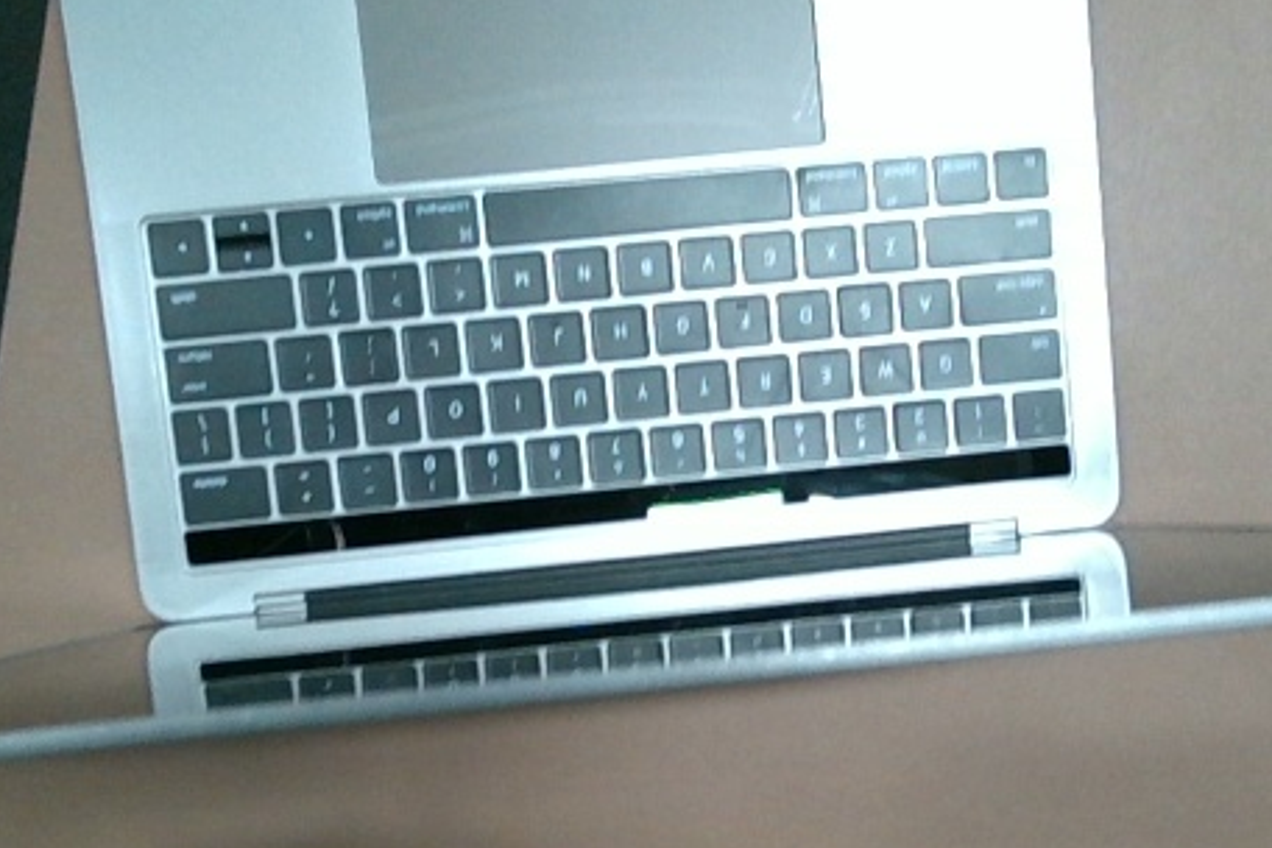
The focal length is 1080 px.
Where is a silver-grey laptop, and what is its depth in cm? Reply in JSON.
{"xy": [598, 244], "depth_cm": 32.3}
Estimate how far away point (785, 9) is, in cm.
32.1
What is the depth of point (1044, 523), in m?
0.34
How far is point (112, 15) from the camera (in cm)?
31.0
